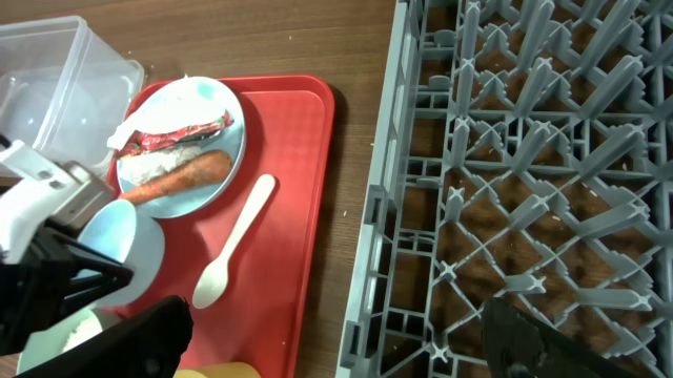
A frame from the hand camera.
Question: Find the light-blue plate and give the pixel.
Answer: x=233, y=139

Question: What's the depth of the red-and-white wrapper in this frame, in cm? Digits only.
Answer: 39.5

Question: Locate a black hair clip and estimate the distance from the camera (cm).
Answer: Not in this picture

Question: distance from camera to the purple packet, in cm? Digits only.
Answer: Not found

